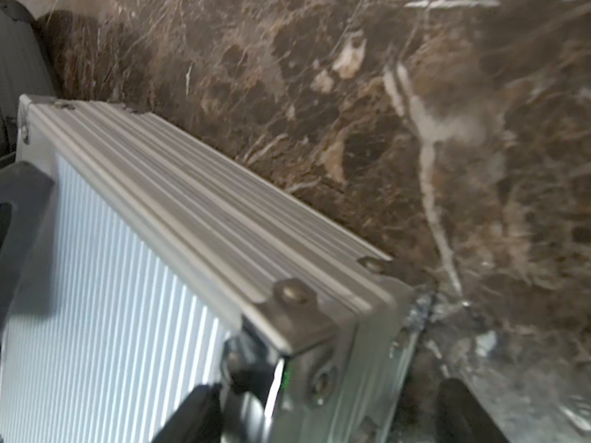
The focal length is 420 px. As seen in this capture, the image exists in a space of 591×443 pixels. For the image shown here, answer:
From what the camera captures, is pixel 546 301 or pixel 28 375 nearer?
pixel 546 301

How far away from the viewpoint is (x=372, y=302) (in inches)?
4.25

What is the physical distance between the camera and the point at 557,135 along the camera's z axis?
0.332ft

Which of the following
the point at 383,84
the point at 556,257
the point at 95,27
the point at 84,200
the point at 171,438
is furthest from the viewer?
the point at 95,27

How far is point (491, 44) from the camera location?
0.360 ft

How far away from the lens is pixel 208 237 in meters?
0.119

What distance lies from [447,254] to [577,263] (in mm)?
35

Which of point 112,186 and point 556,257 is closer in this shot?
point 556,257

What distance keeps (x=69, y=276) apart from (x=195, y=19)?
131 millimetres

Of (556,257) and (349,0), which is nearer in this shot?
(556,257)

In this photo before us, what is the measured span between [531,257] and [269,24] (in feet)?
0.436

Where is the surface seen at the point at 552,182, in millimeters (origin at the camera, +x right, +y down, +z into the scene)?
(67, -10, 103)

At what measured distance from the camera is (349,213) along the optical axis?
0.499 feet

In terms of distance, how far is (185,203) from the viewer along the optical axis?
138 mm

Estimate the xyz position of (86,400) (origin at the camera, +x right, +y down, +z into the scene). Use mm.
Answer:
(-74, 58, 163)

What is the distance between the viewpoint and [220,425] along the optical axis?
10.3 centimetres

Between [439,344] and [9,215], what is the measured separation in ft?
0.561

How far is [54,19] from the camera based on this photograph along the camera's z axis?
14.49 inches

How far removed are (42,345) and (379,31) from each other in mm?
185

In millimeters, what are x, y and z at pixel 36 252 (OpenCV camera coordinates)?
(-114, 11, 196)

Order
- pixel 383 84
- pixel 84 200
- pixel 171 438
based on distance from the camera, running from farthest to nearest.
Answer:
pixel 84 200
pixel 383 84
pixel 171 438

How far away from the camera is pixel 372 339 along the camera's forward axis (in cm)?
11.0

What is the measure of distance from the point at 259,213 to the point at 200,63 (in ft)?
0.357
